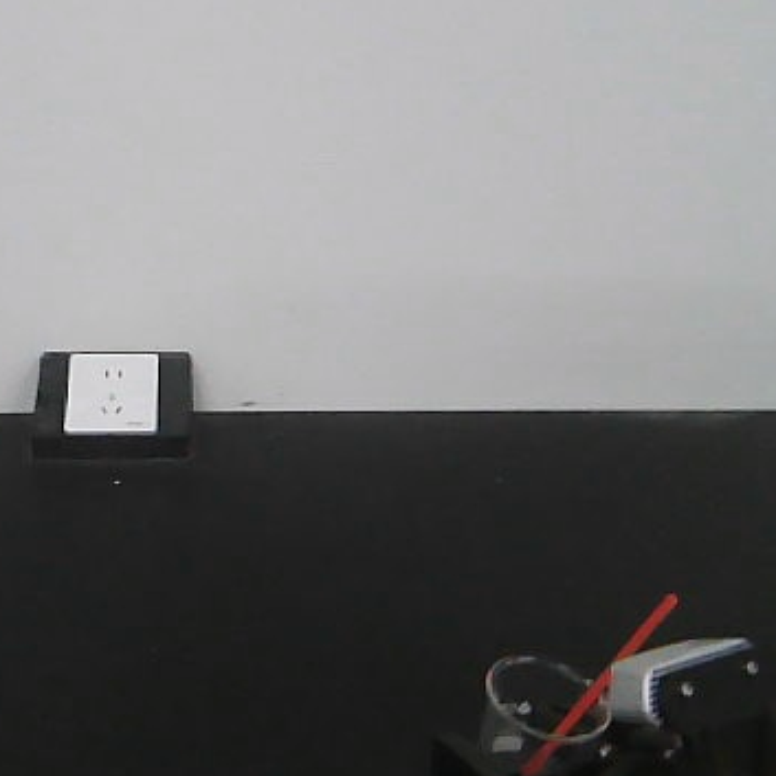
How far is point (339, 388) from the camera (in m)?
1.09
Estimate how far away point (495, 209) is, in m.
1.01
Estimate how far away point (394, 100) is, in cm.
96.6
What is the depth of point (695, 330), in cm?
108.2
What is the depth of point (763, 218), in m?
1.03
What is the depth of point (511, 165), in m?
1.00
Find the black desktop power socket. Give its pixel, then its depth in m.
(89, 403), 1.016 m
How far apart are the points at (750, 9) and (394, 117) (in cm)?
32.1
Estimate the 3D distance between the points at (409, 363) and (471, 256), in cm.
12.6
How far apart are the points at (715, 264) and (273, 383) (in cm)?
44.4
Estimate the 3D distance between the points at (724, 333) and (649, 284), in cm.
10.1
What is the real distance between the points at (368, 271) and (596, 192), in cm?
22.5
